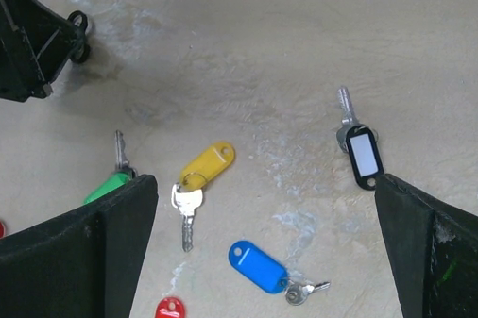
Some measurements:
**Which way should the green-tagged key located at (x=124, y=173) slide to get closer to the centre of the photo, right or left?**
right

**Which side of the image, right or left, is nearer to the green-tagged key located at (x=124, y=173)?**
left

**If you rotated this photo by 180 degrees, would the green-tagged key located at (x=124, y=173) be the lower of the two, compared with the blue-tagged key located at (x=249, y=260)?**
yes

